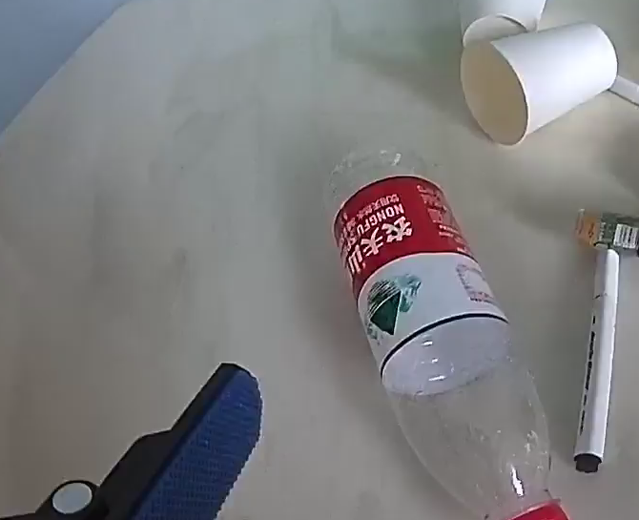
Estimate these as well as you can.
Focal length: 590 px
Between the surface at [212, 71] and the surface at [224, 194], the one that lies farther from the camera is the surface at [212, 71].
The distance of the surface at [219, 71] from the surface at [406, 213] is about 329mm.
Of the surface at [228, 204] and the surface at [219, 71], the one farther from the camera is the surface at [219, 71].
